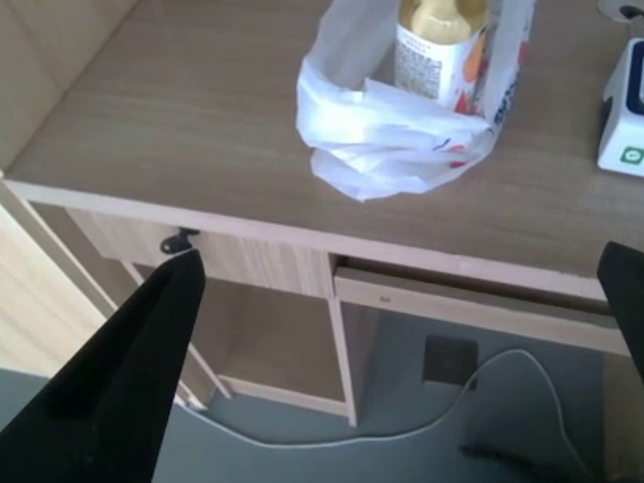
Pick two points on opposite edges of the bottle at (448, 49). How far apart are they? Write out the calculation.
Real span ≈ 7.0 cm
Edges: (396, 42), (482, 54)
Apparent span = √((482 − 396)² + (54 − 42)²) = 87 px
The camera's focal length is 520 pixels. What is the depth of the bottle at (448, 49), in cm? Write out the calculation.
Depth = focal length × real span / apparent span = 520 × 7.0 / 87 = 41.8 cm
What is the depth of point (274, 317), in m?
1.091
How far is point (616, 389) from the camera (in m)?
1.058
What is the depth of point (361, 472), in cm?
104.8
